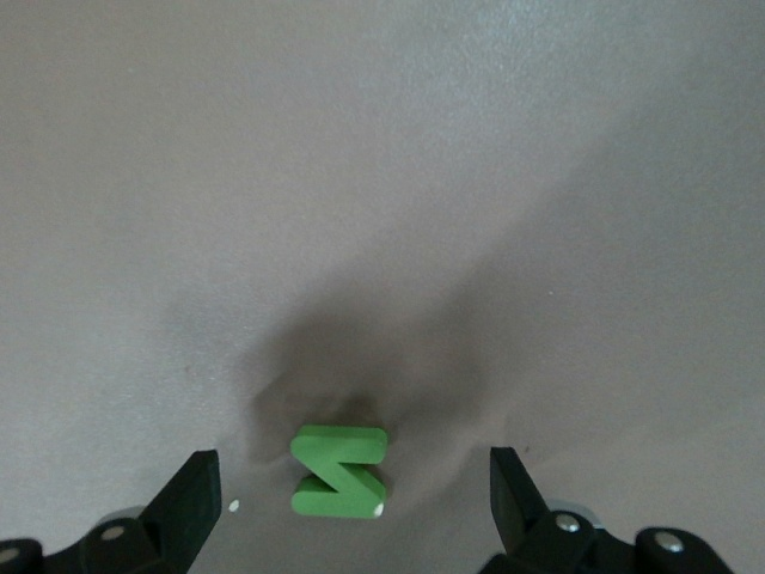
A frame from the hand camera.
<question>What left-right and up-down translation of the end effector aligns it with the green zigzag letter @ x=340, y=472, leaving depth alone? Report lengths in inches.</question>
<answer>0.2 in to the left, 0.1 in down</answer>
<question>How far from the camera would you say the green zigzag letter @ x=340, y=472 is? Report lengths in inches.</question>
<answer>6.1 in</answer>
